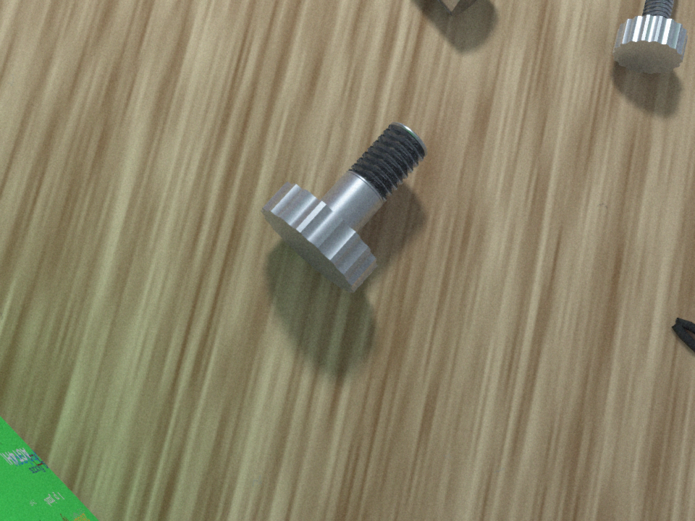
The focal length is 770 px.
<question>does the bolt near <348, 201> sit further than 600mm away from the lens
Answer yes or no.</question>
<answer>No</answer>
<question>How far is the spot at <385, 195> from where the picture was taken? Give it in mm.</question>
<answer>298</answer>
<question>Depth of the spot at <25, 471> from the viewer? Give it in mm.</question>
<answer>274</answer>
<question>depth from camera for the spot at <690, 346>
Give it in mm.</question>
<answer>323</answer>
<question>In three-dimensional space, how far apart are the bolt near <348, 201> and the spot at <25, 471>? Give it in mm.</question>
<answer>152</answer>
<question>If you stretched a string from the spot at <690, 346> straight to the spot at <641, 337>, how long would it be? Give it in mm.</question>
<answer>20</answer>
